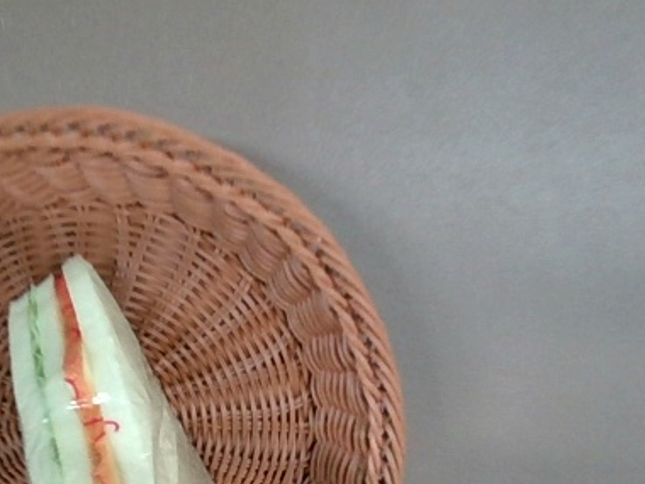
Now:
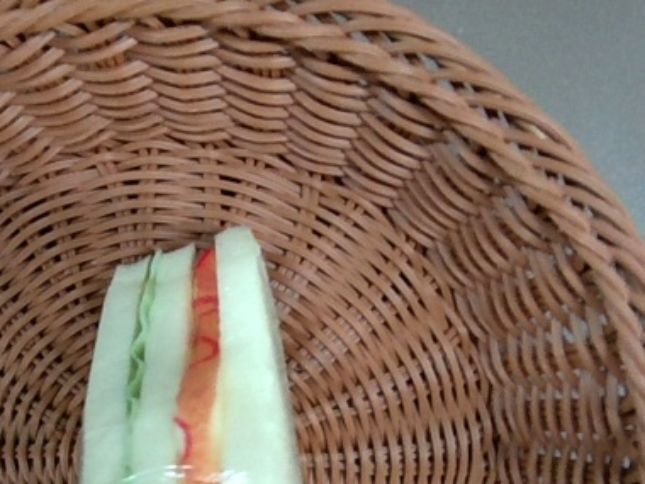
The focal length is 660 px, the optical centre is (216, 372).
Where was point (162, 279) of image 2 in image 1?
[39, 301]
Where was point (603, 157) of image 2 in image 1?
[314, 131]
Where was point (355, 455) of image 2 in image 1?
[208, 379]
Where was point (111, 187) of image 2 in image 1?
out of view
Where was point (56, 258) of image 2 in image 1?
out of view
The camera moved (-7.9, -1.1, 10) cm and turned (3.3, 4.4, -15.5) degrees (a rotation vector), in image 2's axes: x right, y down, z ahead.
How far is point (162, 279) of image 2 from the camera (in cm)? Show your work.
Match in image 1: (39, 301)
Lens distortion: small
Without the rotation = (39, 301) rotated by (-3.3, -4.4, 15.5) degrees = (6, 285)
Shift in x = 6 - 162 = -156 px
Pixels from centre = 6 - 216 = -210 px
Depth = (focal length * move right - pixels from centre * move ahead) / shift = (660 * (-7.9) - (-210) * 10) / (-156) = (-5214 - (-2100)) / (-156) = -3114 / (-156) = 20.0 cm
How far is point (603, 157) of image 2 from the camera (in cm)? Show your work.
Match in image 1: (314, 131)
Lens distortion: small
Without the rotation = (314, 131) rotated by (-3.3, -4.4, 15.5) degrees = (316, 202)
Shift in x = 316 - 603 = -287 px
Pixels from centre = 316 - 216 = 100 px
Depth = (focal length * move right - pixels from centre * move ahead) / shift = (660 * (-7.9) - 100 * 10) / (-287) = (-5214 - 1000) / (-287) = -6214 / (-287) = 21.7 cm
